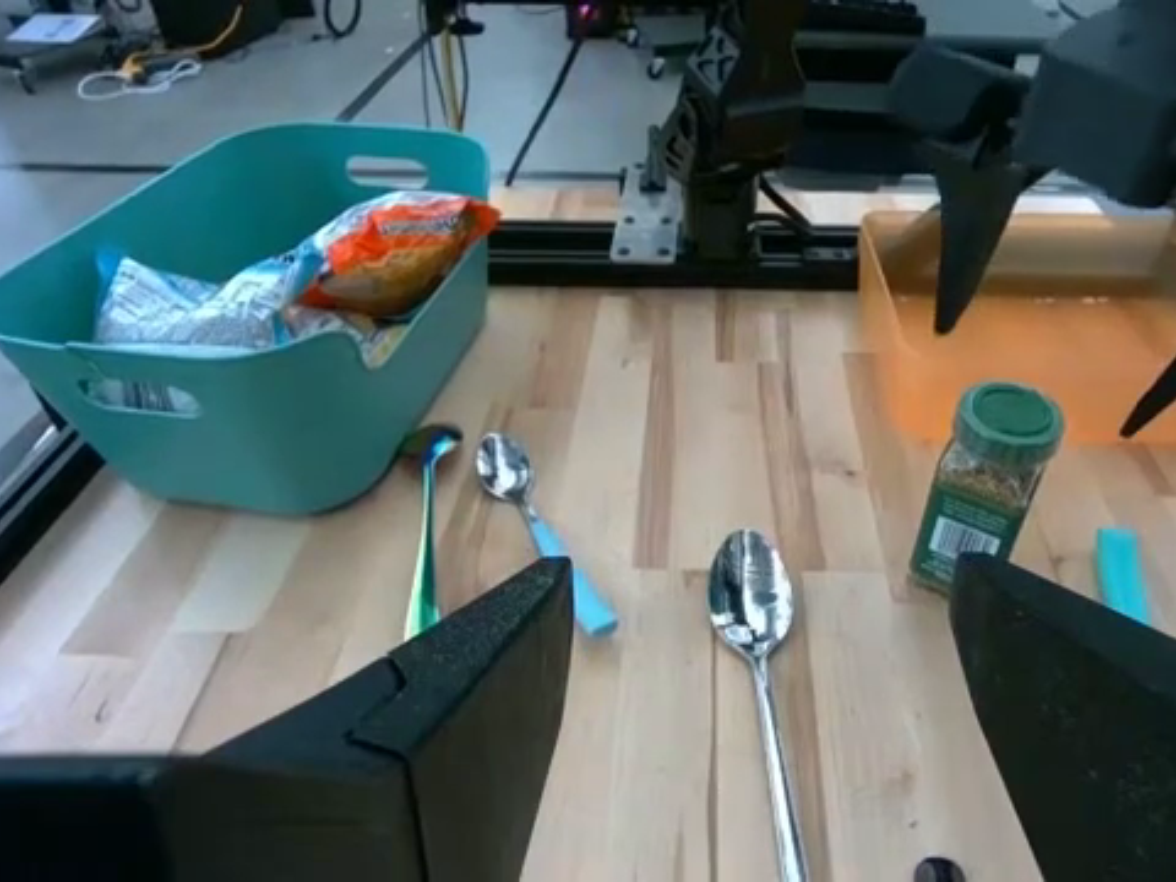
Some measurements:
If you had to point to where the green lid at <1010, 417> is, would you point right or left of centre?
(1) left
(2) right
2
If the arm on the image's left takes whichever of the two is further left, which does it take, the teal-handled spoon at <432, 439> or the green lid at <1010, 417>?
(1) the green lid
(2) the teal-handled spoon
2
